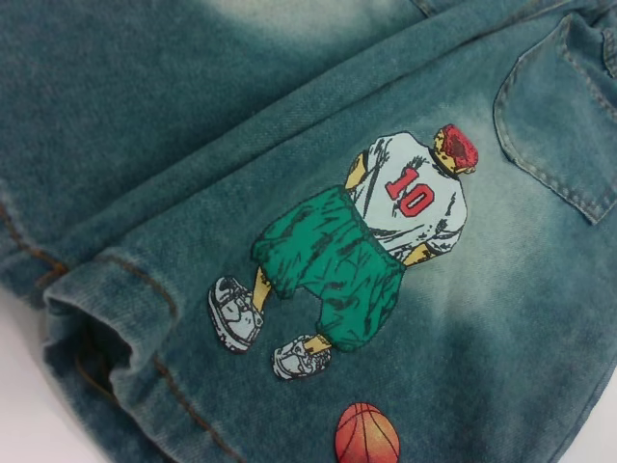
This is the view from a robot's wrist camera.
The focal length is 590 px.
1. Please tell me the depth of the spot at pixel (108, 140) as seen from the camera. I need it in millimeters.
197 millimeters
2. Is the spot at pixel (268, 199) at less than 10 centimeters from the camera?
no
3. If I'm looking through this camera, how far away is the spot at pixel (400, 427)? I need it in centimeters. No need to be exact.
21 centimeters
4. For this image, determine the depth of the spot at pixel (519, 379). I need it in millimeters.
244 millimeters
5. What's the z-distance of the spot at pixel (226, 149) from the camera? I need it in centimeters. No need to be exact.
19 centimeters
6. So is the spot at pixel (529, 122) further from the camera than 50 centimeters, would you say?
no
